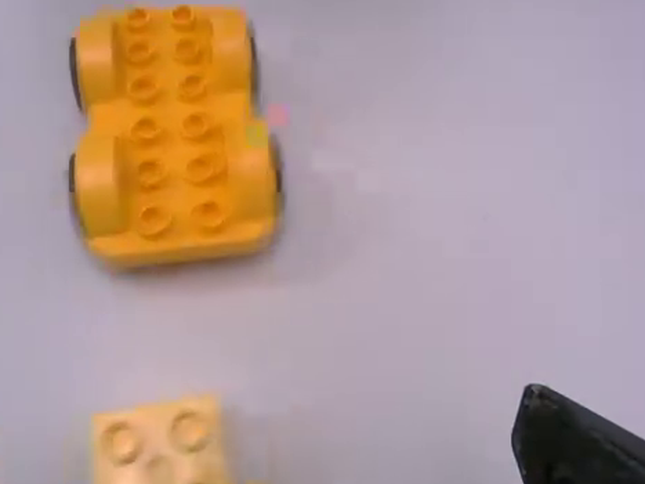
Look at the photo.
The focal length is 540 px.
Question: Depth estimate for the small orange-yellow plastic block seen at 160,480, please. (Unit: millimeters) Tell me briefly.
Answer: It's about 126 mm away.

Question: you need to point at the small orange-yellow plastic block seen at 160,480 - up or down in your camera picture? Tell me briefly.
Answer: Nudge it down.

Question: So is the small orange-yellow plastic block seen at 160,480 left of the fingers, or right of them? Tell me briefly.
Answer: I'm going with left.

